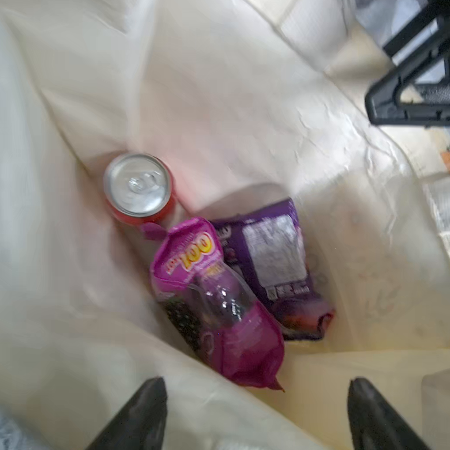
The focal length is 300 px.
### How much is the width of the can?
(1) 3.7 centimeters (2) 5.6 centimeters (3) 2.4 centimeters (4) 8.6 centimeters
2

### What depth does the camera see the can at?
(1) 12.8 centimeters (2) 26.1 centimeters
2

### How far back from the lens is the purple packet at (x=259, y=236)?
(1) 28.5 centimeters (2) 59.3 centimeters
1

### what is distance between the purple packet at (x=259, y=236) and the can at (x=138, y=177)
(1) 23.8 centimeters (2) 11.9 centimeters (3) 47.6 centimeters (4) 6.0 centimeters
2

